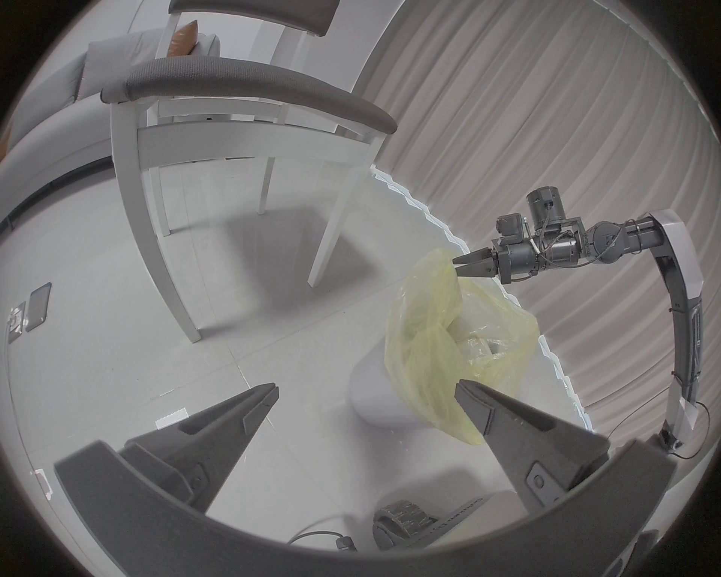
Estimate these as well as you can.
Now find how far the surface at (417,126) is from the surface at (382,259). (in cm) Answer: ~130.0 cm
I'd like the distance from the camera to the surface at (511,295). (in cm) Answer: 116.2 cm from the camera.
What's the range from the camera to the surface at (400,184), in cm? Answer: It's 149.9 cm away.
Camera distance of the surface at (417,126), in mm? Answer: 1229 mm, roughly.
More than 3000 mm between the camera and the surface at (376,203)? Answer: No.
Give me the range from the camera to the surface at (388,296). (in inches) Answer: Looks like 26.1 in.
